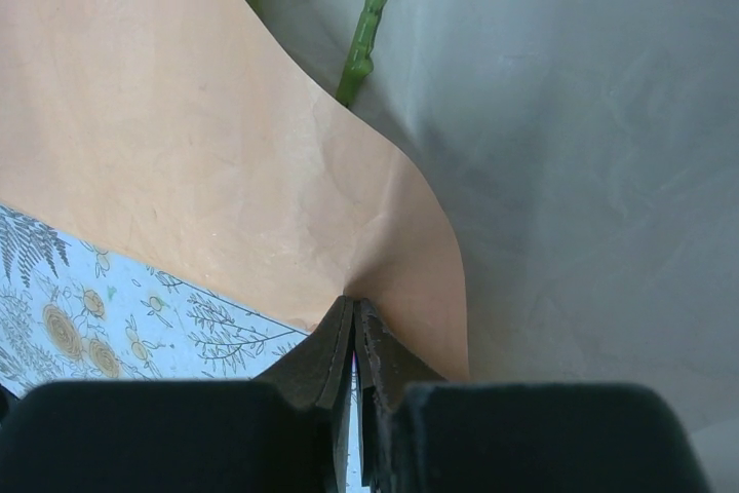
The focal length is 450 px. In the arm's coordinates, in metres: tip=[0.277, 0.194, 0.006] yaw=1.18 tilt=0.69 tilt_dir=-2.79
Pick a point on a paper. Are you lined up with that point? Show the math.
Paper: pixel (127, 115)
Spot straight below the gripper: (360, 301)
Gap right in the image ~ -0.104 m
Gap up in the image ~ 0.058 m
Image right, in the arm's axes = (cos(yaw), sin(yaw)) = (cos(1.18), sin(1.18)) = (0.381, 0.925)
Image up, in the arm's axes = (-sin(yaw), cos(yaw)) = (-0.925, 0.381)
Move = gap right * image right + gap up * image up = -0.104 * (0.381, 0.925) + 0.058 * (-0.925, 0.381) = (-0.093, -0.074) m
Goal = tip + move = (0.277, 0.194) + (-0.093, -0.074) = (0.184, 0.120) m
Length of the move = sqrt((-0.093)**2 + (-0.074)**2) = 0.119 m
Lined up (within 0.02 m)? 0.119 >= 0.02, so no
